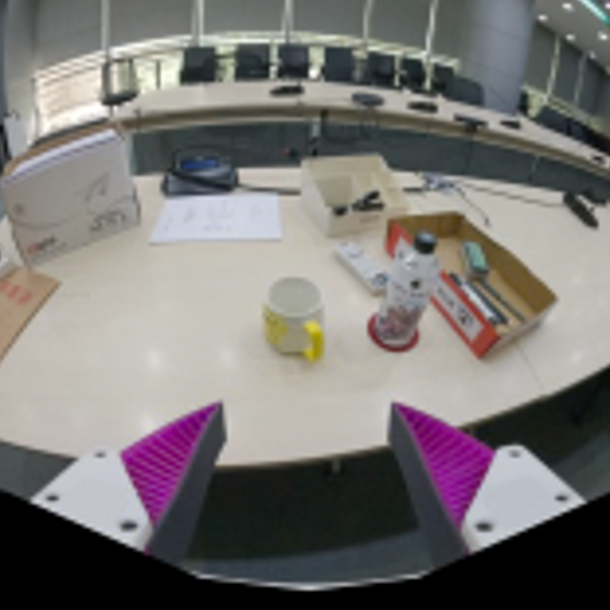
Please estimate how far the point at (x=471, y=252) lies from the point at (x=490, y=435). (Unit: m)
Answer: about 1.00m
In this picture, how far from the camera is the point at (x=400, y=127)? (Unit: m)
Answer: about 1.88m
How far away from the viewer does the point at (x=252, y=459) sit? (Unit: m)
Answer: about 0.39m
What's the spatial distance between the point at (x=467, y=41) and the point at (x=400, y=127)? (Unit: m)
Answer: about 3.22m
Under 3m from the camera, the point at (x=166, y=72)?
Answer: nope
